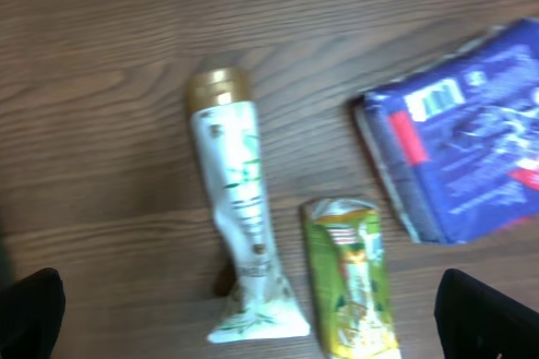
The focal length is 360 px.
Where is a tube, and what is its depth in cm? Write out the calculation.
Location: (262, 315)
Endpoints: (236, 69), (259, 338)
Size in the image = √((259 − 236)² + (338 − 69)²) = 270 px
Physical size ≈ 20.0 cm
Distance from the camera = focal length × physical size / size in the image = 360 × 20.0 / 270 = 26.7 cm
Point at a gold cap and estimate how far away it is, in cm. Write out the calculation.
Location: (218, 86)
Endpoints: (188, 95), (249, 80)
Size in the image = √((249 − 188)² + (95 − 80)²) = 63 px
Physical size ≈ 4.6 cm
Distance from the camera = focal length × physical size / size in the image = 360 × 4.6 / 63 = 26.3 cm
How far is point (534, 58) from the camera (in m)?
0.232
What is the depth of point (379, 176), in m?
0.293
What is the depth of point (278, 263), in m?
0.272
